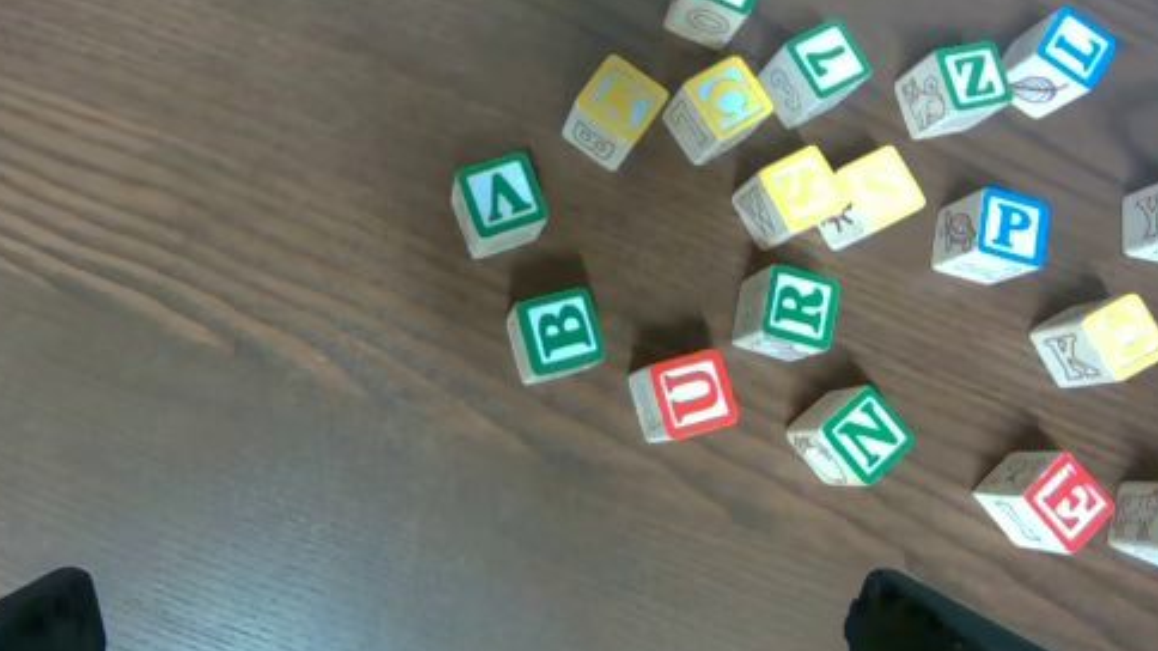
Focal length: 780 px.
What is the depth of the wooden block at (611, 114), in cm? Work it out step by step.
True size ~ 4.0 cm
Edge pixels: (584, 153), (641, 73)
Size in pixels = sqrt((641 - 584)**2 + (153 - 73)**2) = 98 px
Depth = focal length * true size / size in pixels = 780 * 4.0 / 98 = 31.8 cm
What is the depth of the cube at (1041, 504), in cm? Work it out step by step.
True size ~ 3.8 cm
Edge pixels: (1008, 533), (1082, 469)
Size in pixels = sqrt((1082 - 1008)**2 + (533 - 469)**2) = 98 px
Depth = focal length * true size / size in pixels = 780 * 3.8 / 98 = 30.2 cm
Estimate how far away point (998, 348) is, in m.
0.348
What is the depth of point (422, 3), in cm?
35.4
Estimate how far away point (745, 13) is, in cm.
33.2
